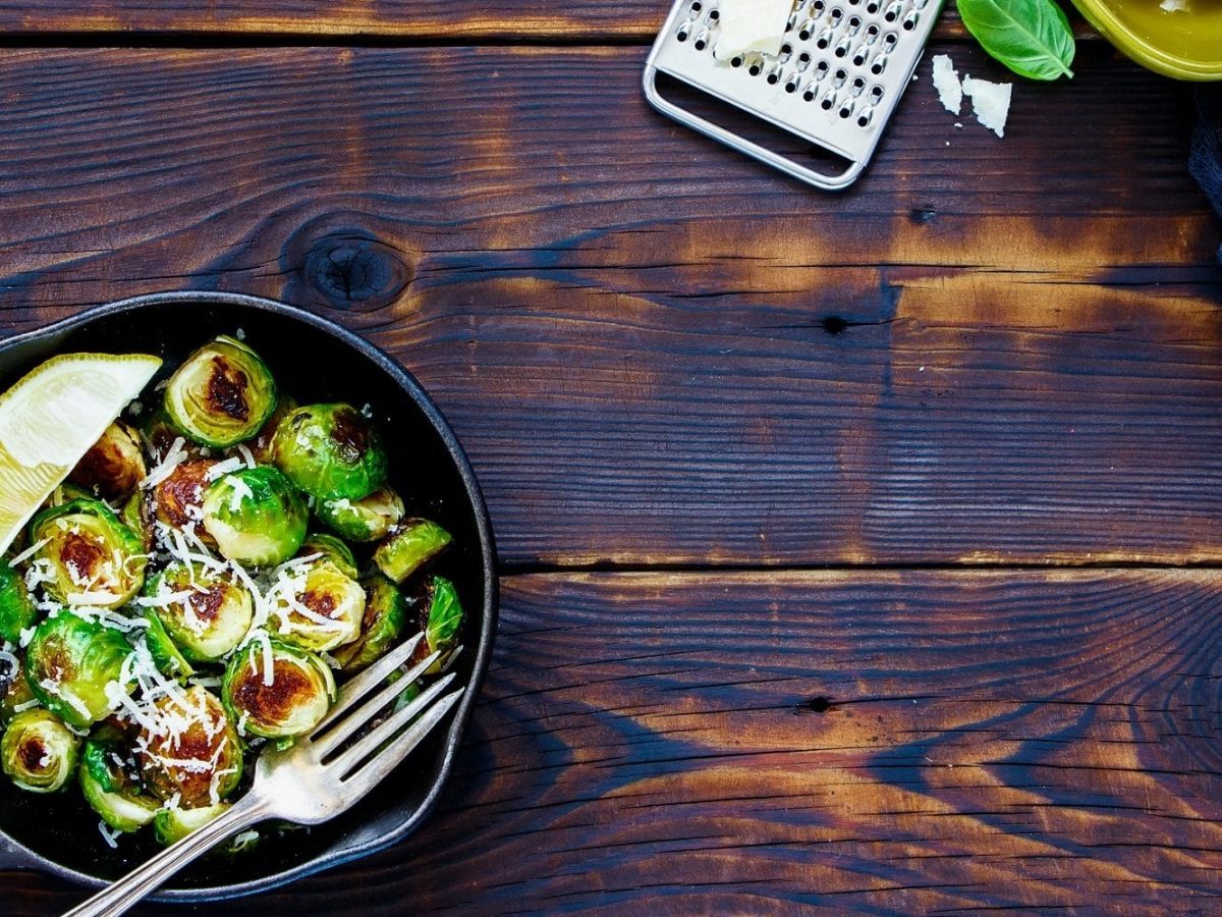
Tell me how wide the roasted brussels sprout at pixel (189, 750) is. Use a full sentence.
The roasted brussels sprout at pixel (189, 750) is roughly 0.037 m across.
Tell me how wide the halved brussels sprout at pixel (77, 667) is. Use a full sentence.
The halved brussels sprout at pixel (77, 667) is roughly 0.035 m across.
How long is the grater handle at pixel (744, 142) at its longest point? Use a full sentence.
Measured end to end, the grater handle at pixel (744, 142) is approximately 0.080 m.
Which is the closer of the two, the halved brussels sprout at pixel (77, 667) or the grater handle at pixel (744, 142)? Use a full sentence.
Depth-wise, of the halved brussels sprout at pixel (77, 667) and the grater handle at pixel (744, 142), the nearer is the halved brussels sprout.
